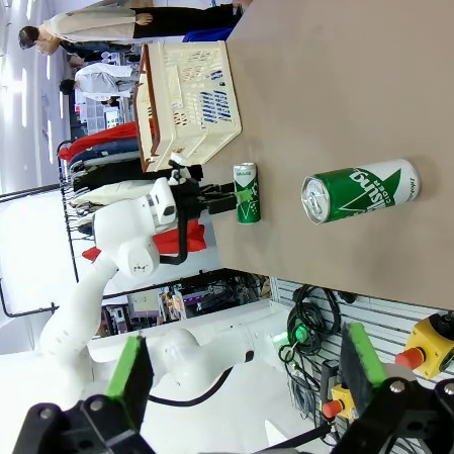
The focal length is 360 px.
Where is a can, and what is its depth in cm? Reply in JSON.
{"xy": [349, 192], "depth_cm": 35.2}
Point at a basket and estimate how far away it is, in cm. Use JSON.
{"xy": [187, 116], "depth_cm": 80.0}
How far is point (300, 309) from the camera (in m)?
0.985
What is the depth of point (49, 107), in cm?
578.5
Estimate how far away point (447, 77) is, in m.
0.320
